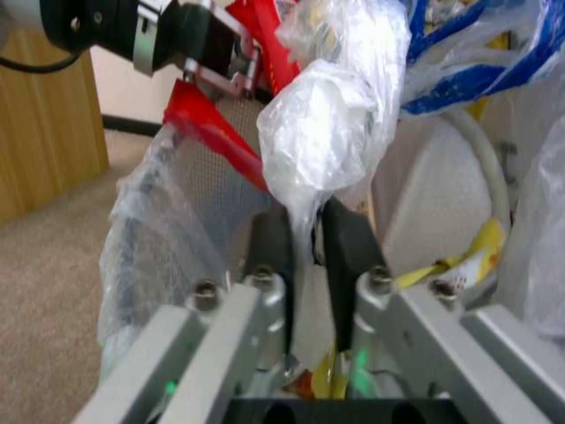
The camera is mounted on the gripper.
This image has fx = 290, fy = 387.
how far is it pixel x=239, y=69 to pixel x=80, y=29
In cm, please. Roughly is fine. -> Roughly 11 cm.
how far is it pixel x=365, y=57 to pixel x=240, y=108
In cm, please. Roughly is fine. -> Roughly 12 cm.
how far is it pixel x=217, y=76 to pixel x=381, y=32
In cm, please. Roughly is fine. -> Roughly 13 cm.
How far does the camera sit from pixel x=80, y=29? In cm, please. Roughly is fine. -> Roughly 19 cm.
